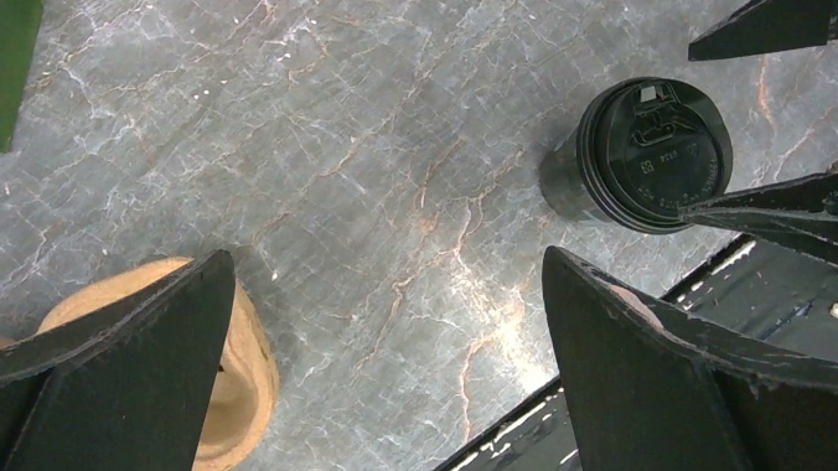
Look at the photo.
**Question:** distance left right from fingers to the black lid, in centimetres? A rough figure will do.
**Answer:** Estimate: 15 cm to the right.

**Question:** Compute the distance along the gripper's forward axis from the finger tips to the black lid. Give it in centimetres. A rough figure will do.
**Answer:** The black lid: 13 cm.

